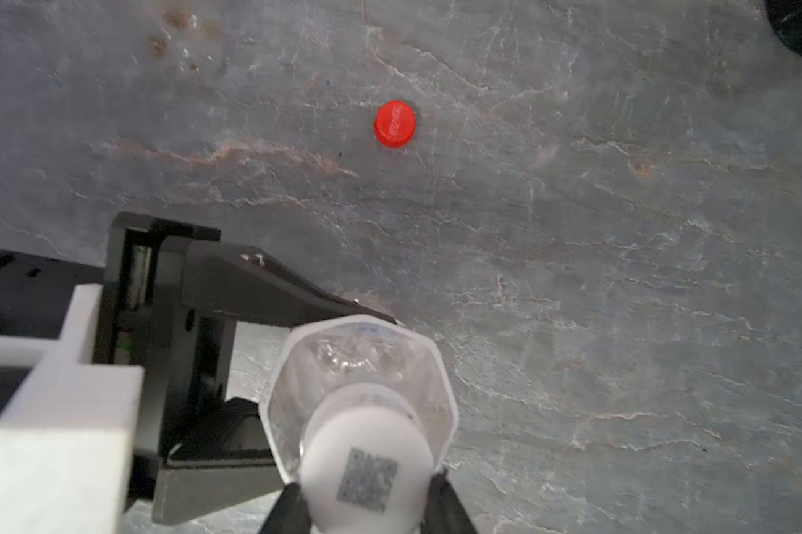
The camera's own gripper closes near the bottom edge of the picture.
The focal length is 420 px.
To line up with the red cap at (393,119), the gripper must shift right.
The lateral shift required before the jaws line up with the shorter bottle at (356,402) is two millimetres to the left.
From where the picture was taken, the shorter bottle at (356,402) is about ninety-two millimetres away.
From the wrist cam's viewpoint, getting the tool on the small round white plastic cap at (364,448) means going up.
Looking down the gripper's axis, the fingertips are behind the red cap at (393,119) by two hundred forty-nine millimetres.
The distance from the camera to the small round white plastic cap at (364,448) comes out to eighty-nine millimetres.
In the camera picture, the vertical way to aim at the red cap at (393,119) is up.
